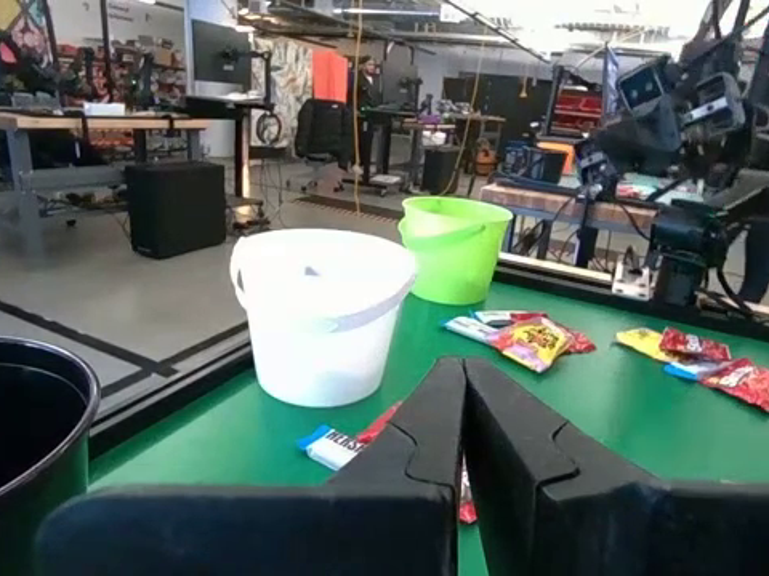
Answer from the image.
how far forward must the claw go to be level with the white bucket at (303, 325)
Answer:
25.4 centimeters.
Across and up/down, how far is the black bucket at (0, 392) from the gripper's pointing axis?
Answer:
21.1 centimeters left / 7.4 centimeters down.
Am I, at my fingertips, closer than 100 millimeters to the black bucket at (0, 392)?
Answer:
No.
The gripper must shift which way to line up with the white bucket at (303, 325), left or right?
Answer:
Left.
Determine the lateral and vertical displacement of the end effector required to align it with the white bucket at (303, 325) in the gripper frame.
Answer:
9.6 centimeters left / 9.8 centimeters down.
